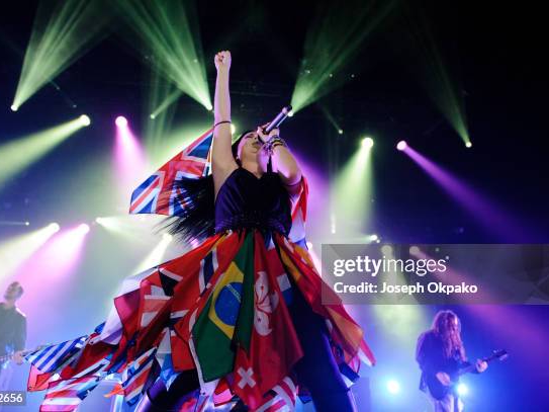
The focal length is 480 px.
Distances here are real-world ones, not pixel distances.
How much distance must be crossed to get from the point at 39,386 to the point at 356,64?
18.6 feet

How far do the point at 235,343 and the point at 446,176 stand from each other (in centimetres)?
681

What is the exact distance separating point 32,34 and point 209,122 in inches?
103

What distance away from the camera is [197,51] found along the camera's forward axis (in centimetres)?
619

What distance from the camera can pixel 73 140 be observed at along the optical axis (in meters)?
7.26

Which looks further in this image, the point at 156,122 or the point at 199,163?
the point at 156,122

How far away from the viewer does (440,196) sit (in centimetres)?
765

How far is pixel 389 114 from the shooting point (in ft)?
24.2

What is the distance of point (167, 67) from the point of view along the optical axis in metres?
6.45

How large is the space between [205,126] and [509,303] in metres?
5.22

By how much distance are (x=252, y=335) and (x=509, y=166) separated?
6547 mm

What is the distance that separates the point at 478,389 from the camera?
7.09m

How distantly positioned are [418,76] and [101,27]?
4.14m

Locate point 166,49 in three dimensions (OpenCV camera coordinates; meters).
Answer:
(-1.39, -2.02, 6.14)

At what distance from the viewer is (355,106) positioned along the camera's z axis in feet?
23.9

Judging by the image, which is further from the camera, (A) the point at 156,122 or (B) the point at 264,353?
(A) the point at 156,122

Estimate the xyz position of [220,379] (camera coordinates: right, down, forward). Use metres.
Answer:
(-0.16, 0.50, 1.39)

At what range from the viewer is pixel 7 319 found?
19.2 feet

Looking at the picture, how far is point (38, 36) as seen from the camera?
19.2ft

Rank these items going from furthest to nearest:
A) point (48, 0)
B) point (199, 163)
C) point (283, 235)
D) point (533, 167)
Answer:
point (533, 167) → point (48, 0) → point (199, 163) → point (283, 235)

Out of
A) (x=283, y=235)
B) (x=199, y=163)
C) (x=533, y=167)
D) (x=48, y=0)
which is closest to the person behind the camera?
(x=283, y=235)

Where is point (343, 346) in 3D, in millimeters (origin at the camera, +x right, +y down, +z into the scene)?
(223, 457, 1559)

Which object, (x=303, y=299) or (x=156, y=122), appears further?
(x=156, y=122)
